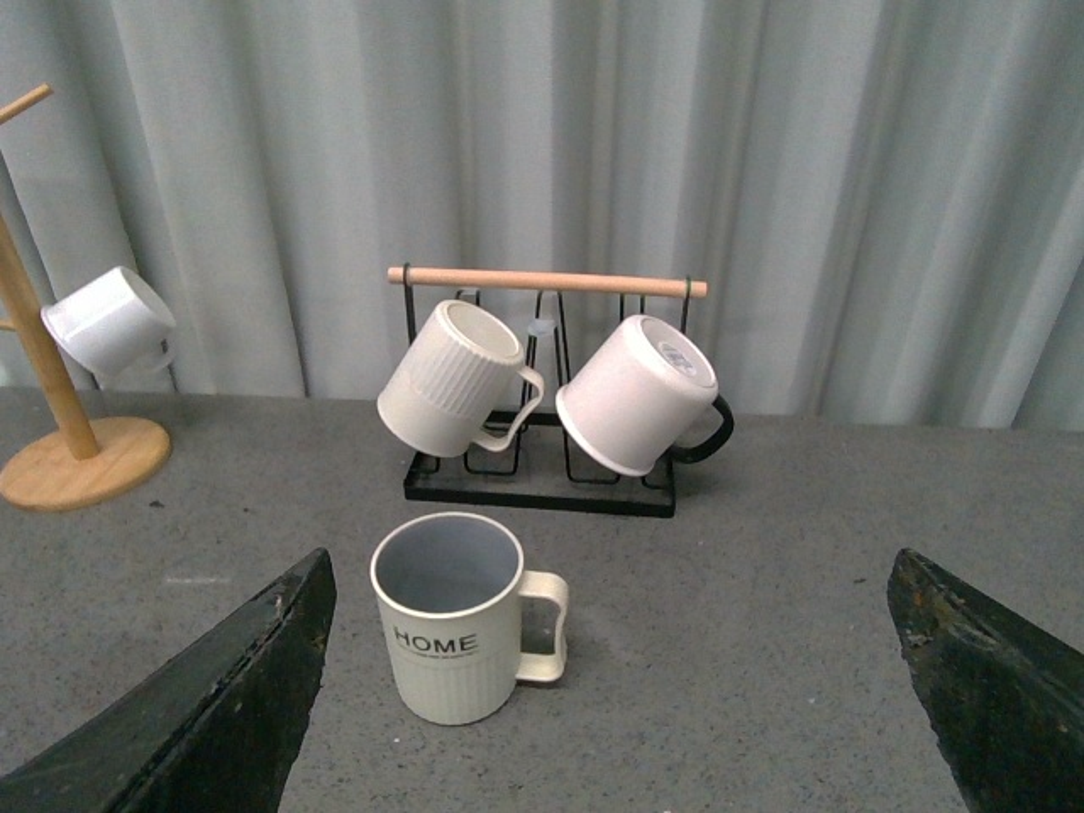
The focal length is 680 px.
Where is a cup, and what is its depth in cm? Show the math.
Location: (449, 576)
Opposite edges: (452, 511), (498, 707)
Apparent size = sqrt((498 - 452)^2 + (707 - 511)^2) = 201 px
Actual size: about 11.7 cm
Distance from the camera = focal length * actual size / apparent size = 680 * 11.7 / 201 = 39.6 cm
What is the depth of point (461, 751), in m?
0.38
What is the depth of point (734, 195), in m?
0.63
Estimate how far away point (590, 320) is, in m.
0.63
